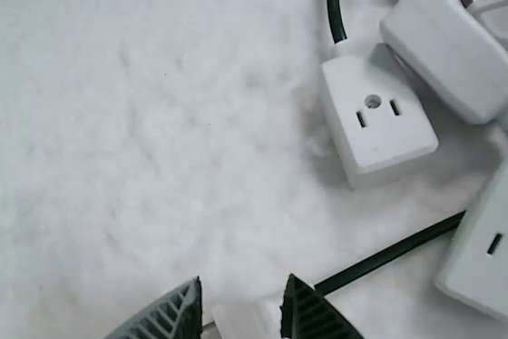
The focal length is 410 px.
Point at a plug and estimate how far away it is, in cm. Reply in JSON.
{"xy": [379, 124], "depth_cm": 13.3}
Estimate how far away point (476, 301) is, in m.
0.112
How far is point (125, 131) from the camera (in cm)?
17.3
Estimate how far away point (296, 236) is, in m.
0.146
